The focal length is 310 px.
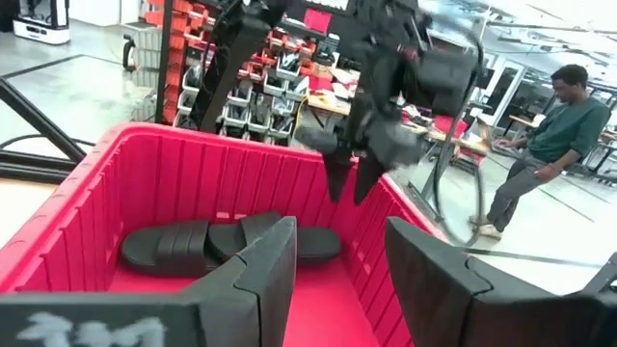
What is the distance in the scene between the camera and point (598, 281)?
2073mm

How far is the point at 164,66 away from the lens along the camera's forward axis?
228.7 cm

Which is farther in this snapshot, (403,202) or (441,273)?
(403,202)

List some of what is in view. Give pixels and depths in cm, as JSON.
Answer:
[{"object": "person", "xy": [549, 145], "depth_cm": 269.1}]

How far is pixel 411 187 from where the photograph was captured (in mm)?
3311

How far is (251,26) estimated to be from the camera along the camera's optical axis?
474 mm

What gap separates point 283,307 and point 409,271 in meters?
0.035

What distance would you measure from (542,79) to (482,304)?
21.347 ft

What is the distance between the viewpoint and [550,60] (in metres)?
5.017

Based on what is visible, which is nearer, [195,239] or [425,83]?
[425,83]

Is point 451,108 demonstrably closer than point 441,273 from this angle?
No

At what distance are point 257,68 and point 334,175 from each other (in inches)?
73.99

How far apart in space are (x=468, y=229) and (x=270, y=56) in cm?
244.3

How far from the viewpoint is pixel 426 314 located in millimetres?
76

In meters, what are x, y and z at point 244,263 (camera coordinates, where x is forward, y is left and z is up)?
(0.069, 0.015, -0.020)

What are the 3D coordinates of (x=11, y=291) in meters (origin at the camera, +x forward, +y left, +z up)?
(0.209, 0.202, -0.079)

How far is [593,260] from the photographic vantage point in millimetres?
3166

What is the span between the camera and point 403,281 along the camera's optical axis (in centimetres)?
8.9
